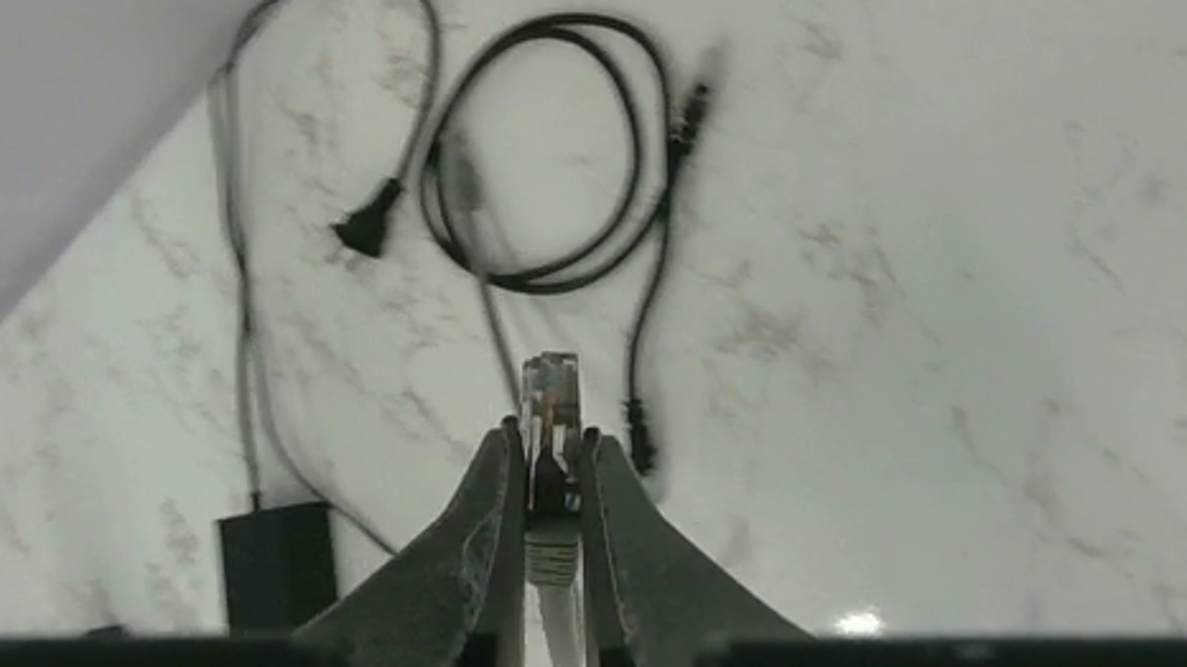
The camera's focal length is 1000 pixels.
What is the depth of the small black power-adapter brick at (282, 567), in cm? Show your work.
Actual size ≈ 6.0 cm
Endpoints: (225, 574), (334, 562)
Apparent size = √((334 − 225)² + (574 − 562)²) = 110 px
Depth = focal length × actual size ÷ apparent size = 1000 × 6.0 ÷ 110 = 54.5 cm
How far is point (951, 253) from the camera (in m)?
0.362
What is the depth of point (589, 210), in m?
0.458
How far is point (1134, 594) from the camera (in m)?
0.321
